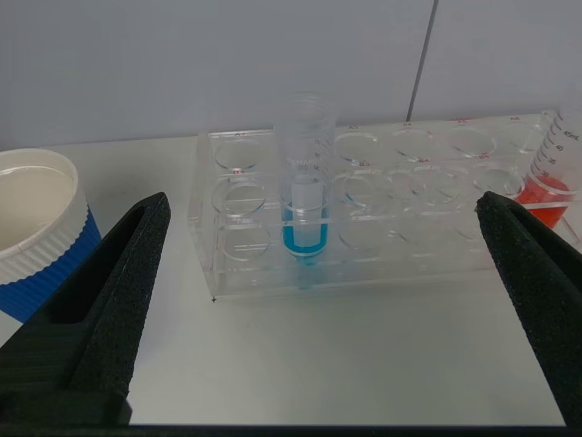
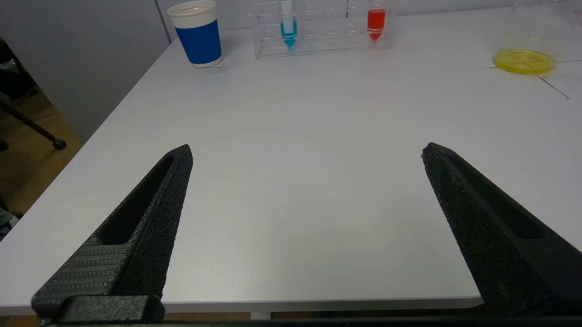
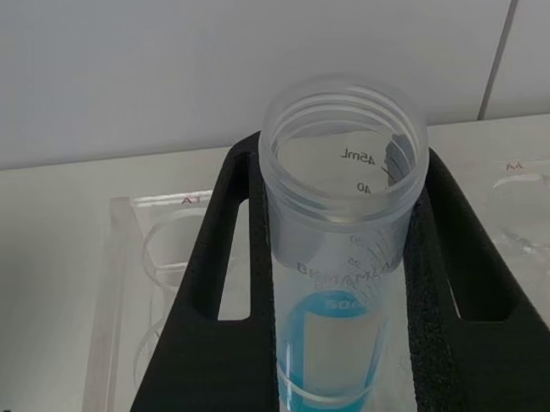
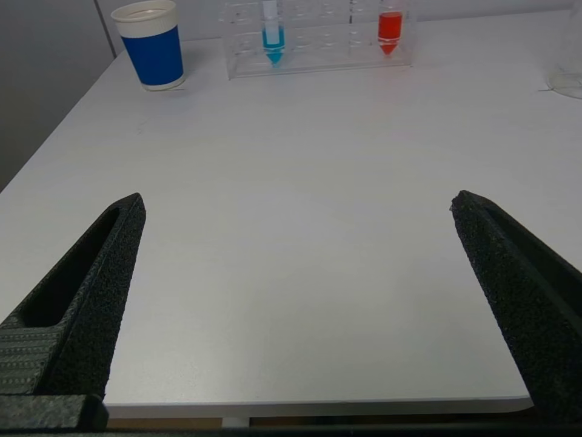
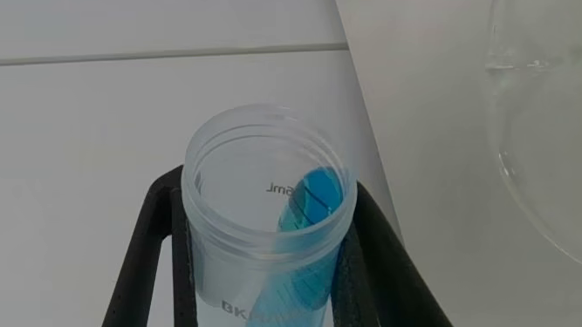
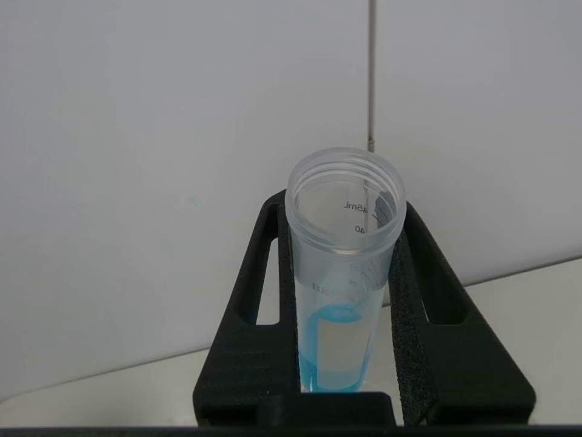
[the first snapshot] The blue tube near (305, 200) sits 8.4 inches from the camera.
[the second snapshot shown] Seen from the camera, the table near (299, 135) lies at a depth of 13.5 inches.
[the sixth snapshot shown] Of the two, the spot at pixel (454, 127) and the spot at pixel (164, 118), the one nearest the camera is the spot at pixel (164, 118).
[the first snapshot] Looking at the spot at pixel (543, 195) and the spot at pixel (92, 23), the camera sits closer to the spot at pixel (543, 195).
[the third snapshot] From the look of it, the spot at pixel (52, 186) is 11.6 inches from the camera.
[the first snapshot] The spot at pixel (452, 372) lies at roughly 8.9 inches from the camera.
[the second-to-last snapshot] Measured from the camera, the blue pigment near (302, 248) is 4.0 inches away.
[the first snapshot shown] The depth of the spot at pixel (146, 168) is 13.7 inches.
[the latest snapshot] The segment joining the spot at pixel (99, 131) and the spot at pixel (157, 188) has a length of 2.0 inches.
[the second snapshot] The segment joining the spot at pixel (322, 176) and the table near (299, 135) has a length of 2.8 inches.
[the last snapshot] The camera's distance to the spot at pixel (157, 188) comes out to 10.8 inches.
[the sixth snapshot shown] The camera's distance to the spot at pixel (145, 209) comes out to 11.2 inches.
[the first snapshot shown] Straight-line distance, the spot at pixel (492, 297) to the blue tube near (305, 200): 5.8 inches.
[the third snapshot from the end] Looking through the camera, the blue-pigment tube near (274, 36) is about 19.5 inches away.
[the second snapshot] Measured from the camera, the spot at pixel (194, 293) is 8.6 inches away.
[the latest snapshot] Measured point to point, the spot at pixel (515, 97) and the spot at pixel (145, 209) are 11.0 inches apart.
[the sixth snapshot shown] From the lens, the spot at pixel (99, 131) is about 9.5 inches away.
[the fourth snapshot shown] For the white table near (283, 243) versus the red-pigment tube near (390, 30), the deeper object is the red-pigment tube.
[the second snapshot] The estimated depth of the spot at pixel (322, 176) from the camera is 11.4 inches.
